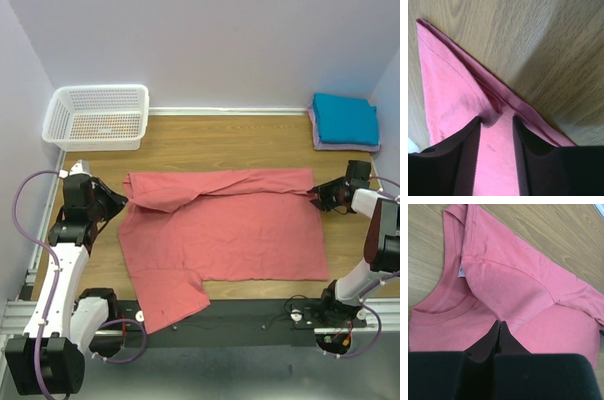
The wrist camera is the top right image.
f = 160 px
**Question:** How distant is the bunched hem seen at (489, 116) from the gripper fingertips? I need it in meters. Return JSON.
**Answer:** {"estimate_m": 0.008}

